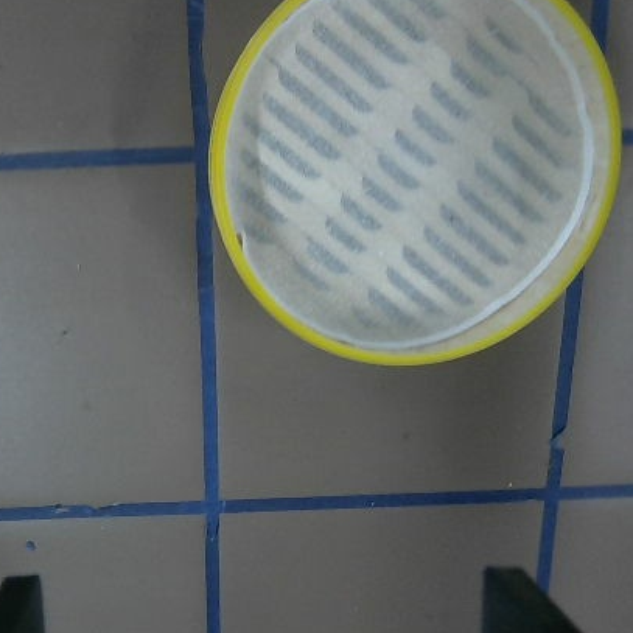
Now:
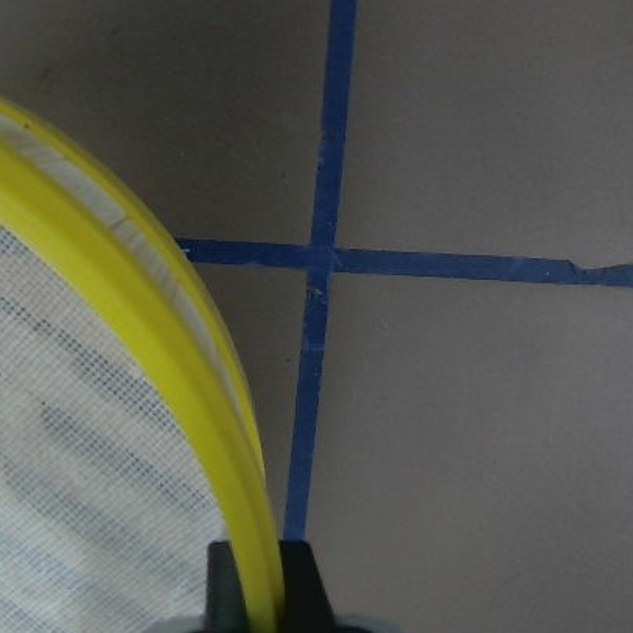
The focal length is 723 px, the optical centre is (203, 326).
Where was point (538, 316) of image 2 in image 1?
out of view
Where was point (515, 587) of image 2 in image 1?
out of view
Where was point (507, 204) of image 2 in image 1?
out of view
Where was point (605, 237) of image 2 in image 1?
out of view
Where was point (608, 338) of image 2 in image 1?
out of view
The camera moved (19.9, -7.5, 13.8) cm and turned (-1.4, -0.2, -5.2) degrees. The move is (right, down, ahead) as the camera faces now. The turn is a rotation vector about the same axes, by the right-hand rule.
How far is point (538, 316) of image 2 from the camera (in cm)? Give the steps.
Match in image 1: out of view, so can't triangulate
Depth by eye ~ 30.4 cm
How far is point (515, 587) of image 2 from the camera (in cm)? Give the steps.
Match in image 1: out of view, so can't triangulate
Depth by eye ~ 34.2 cm
